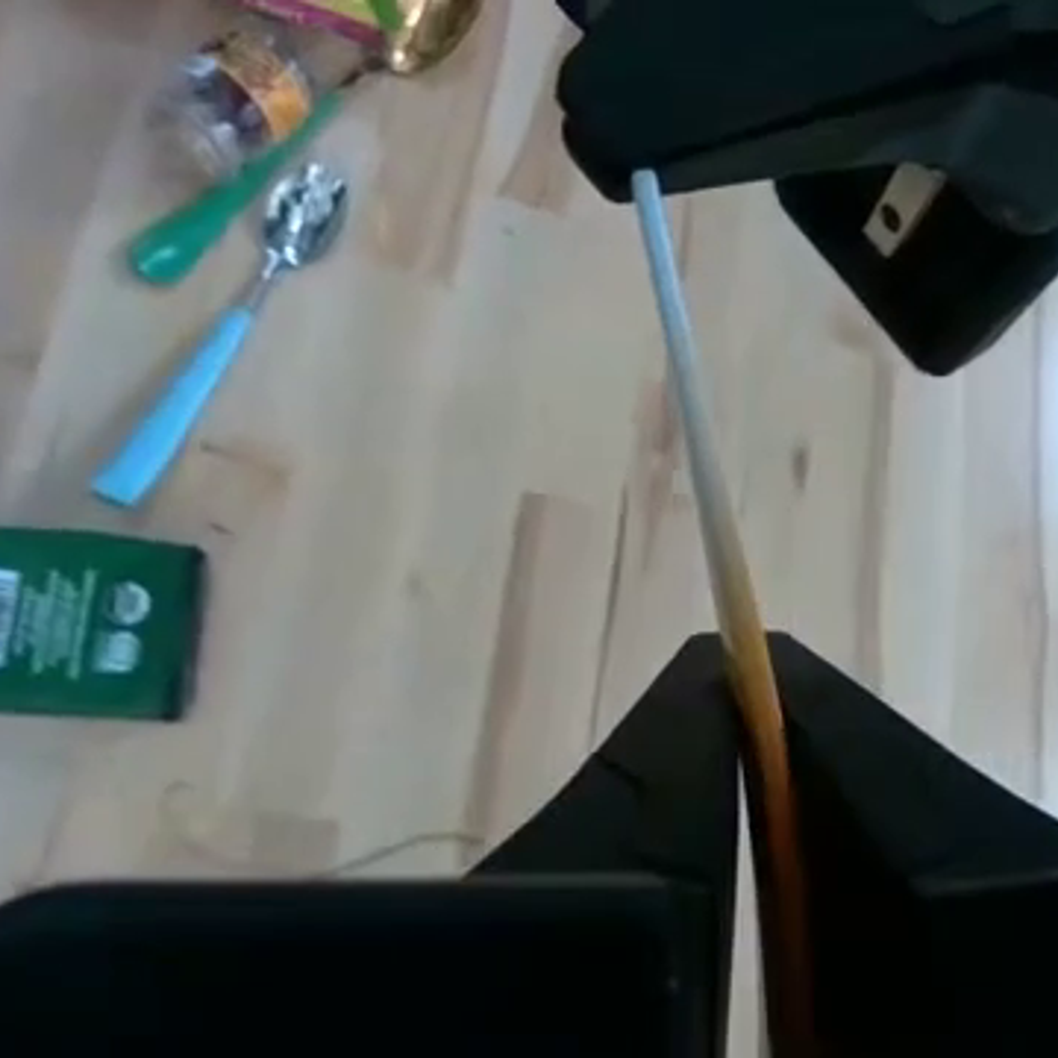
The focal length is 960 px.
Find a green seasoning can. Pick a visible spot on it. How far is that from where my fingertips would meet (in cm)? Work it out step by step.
Where the fingertips would meet: at (761, 687), depth ≈ 10.9 cm
Green seasoning can: at (48, 618), depth ≈ 29.4 cm
Ahead = object depth - fingertip depth = 29.4 - 10.9 = 18.5 cm
Right of the fingertips ≈ -20.3 cm
Down from the fingertips ≈ 1.1 cm
Total distance = sqrt(ahead^2 + right^2 + down^2) = sqrt(18.5^2 + (-20.3)^2 + 1.1^2) = 27.5 cm
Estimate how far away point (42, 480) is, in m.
0.327
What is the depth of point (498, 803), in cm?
36.3
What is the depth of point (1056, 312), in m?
0.537
